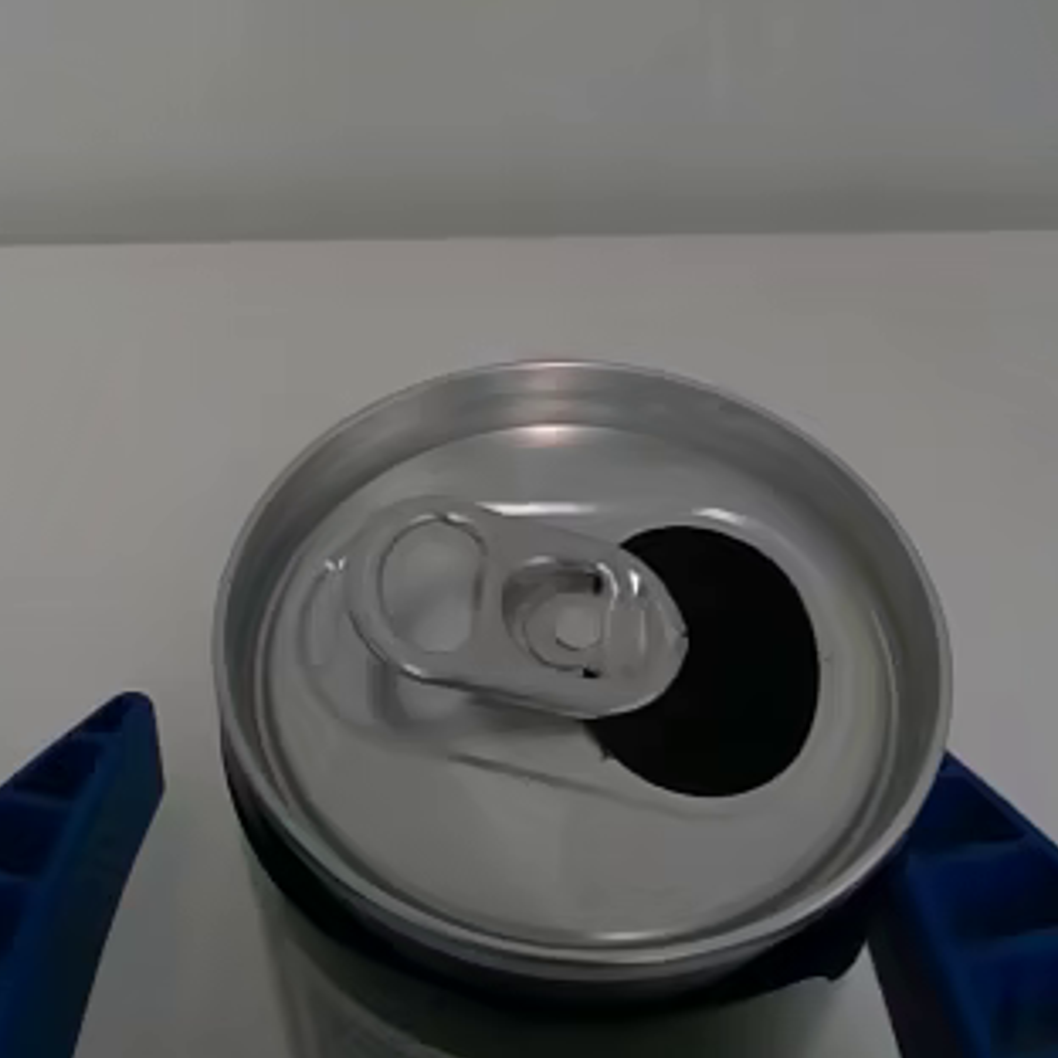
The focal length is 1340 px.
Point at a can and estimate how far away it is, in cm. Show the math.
Position in the image: (554, 795)
Opposite edges: (221, 720), (836, 980)
Size in the image = sqrt((836 - 221)^2 + (980 - 720)^2) = 668 px
True size ≈ 4.6 cm
Distance = focal length * true size / size in the image = 1340 * 4.6 / 668 = 9.2 cm
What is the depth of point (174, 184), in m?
0.308
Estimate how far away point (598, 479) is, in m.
0.109
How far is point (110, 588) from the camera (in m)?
0.231
